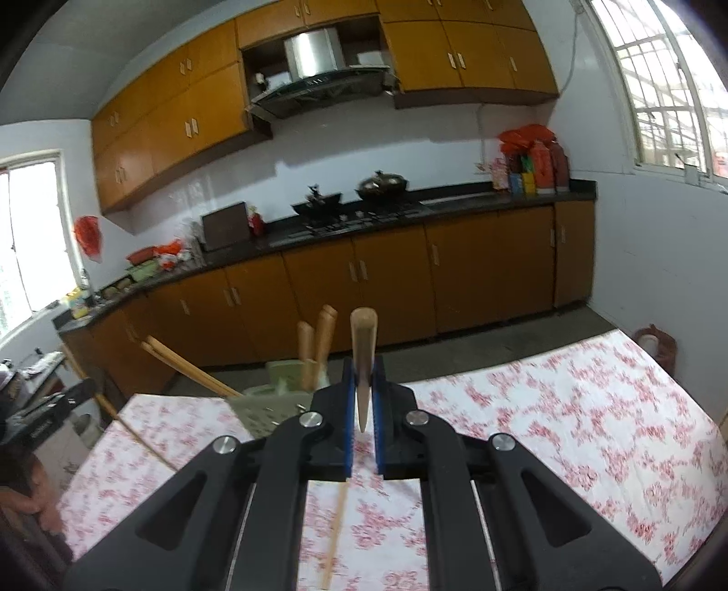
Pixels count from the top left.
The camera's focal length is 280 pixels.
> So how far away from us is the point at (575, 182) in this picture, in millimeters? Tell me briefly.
Roughly 1359 millimetres.
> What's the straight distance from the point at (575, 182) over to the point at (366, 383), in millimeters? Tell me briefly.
Somewhere around 2056 millimetres.
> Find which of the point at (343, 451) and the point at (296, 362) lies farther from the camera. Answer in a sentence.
The point at (296, 362) is the farther one.
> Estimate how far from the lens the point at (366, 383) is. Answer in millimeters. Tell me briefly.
116 millimetres, roughly.
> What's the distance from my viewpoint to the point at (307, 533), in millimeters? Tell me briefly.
About 242 millimetres from the camera.
